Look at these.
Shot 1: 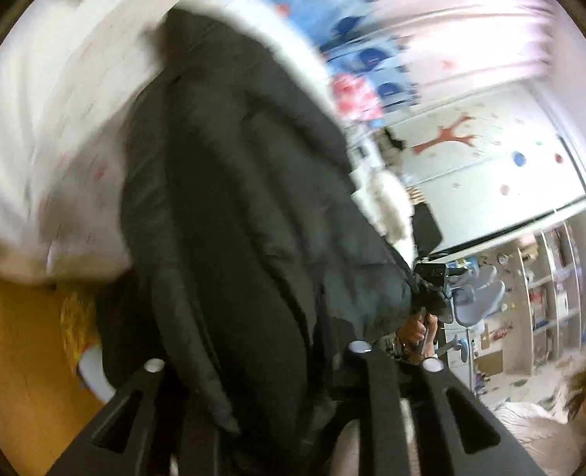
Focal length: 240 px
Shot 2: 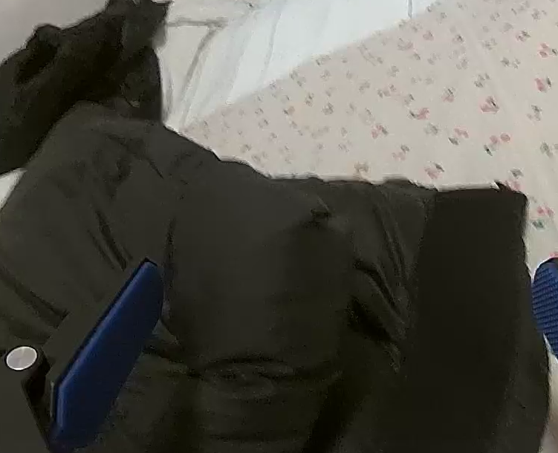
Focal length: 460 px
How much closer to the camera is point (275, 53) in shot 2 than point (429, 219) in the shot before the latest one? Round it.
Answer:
85cm
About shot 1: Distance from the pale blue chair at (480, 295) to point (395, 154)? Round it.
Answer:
about 90cm
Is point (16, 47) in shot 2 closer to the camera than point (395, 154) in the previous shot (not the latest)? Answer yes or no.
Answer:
yes
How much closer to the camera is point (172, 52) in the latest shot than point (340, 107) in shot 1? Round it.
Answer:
21cm
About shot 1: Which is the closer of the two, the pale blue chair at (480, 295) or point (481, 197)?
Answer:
the pale blue chair at (480, 295)
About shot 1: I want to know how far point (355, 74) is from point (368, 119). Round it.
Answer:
about 29cm
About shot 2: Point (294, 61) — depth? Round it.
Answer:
about 64cm
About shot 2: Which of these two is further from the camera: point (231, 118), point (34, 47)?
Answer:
point (34, 47)
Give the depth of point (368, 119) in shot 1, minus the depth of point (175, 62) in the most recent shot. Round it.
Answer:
33cm
